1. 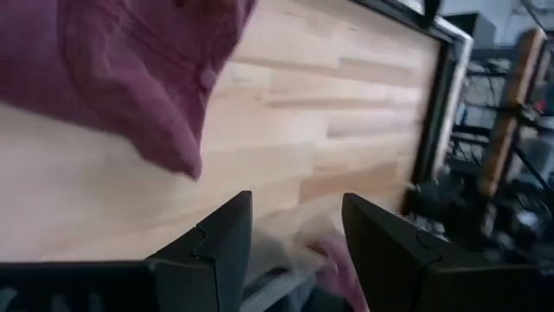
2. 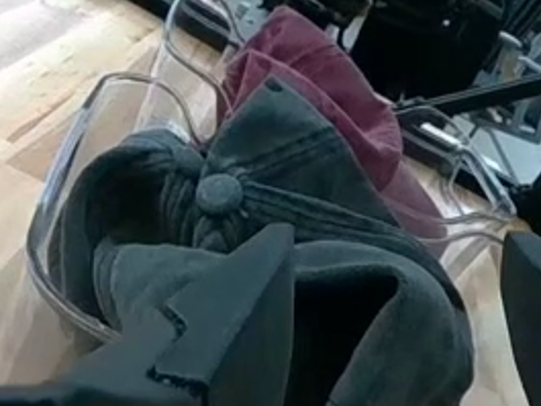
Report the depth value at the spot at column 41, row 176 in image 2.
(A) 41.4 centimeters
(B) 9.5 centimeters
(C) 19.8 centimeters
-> (A) 41.4 centimeters
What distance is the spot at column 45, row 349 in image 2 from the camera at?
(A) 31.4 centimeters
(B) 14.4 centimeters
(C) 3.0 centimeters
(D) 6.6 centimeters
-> (A) 31.4 centimeters
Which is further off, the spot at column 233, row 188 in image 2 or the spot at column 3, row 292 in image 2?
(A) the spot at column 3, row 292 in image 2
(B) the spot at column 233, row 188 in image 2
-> (A) the spot at column 3, row 292 in image 2
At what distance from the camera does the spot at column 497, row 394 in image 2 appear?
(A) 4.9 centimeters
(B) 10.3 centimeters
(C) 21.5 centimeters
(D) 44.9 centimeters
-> (D) 44.9 centimeters
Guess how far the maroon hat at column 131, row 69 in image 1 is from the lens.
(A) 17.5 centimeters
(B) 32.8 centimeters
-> (A) 17.5 centimeters
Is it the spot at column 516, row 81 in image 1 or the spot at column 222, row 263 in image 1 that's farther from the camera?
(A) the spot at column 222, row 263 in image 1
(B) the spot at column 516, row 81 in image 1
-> (B) the spot at column 516, row 81 in image 1
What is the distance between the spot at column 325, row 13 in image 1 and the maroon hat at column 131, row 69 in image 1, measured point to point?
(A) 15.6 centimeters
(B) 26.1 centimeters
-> (B) 26.1 centimeters
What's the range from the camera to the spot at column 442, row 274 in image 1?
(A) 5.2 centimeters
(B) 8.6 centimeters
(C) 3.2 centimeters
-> (A) 5.2 centimeters
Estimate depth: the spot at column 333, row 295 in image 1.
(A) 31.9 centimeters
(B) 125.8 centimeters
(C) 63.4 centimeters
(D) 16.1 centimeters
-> (A) 31.9 centimeters
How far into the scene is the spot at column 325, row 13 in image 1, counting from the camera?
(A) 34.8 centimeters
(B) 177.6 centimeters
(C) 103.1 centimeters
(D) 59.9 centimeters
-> (A) 34.8 centimeters
